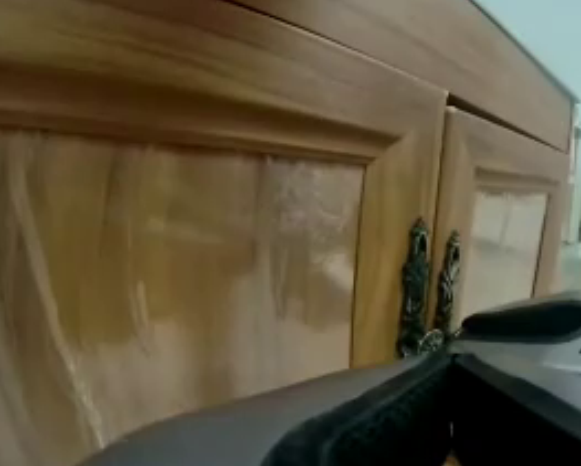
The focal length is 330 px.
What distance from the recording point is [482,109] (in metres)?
0.201

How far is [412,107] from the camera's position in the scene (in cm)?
16.4

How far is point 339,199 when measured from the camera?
160mm

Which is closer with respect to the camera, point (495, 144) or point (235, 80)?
point (235, 80)

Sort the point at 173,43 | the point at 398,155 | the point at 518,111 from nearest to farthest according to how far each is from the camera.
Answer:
the point at 173,43, the point at 398,155, the point at 518,111

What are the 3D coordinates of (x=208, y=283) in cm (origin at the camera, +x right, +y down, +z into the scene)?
(-3.2, 2.0, 14.0)

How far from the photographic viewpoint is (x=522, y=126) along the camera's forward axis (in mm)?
238

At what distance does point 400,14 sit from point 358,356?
192mm

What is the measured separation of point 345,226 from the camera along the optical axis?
165mm

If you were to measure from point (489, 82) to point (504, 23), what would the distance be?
5.5 cm

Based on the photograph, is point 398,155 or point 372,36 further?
point 398,155

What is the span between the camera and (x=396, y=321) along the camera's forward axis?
0.190 metres

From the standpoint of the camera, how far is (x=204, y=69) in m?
0.115

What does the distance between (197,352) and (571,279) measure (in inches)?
69.39

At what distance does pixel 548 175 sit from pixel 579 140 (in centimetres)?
227.8

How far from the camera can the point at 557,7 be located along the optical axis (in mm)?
1668

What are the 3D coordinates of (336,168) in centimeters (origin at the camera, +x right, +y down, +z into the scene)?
(2.0, -3.0, 15.5)

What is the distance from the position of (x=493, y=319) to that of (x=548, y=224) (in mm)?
228

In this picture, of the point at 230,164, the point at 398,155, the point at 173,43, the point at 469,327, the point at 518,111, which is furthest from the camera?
the point at 518,111

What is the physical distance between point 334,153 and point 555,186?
0.318 meters

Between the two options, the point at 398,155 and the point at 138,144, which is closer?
the point at 138,144

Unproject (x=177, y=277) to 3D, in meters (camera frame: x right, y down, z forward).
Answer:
(-0.042, 0.016, 0.133)

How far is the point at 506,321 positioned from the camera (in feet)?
0.574
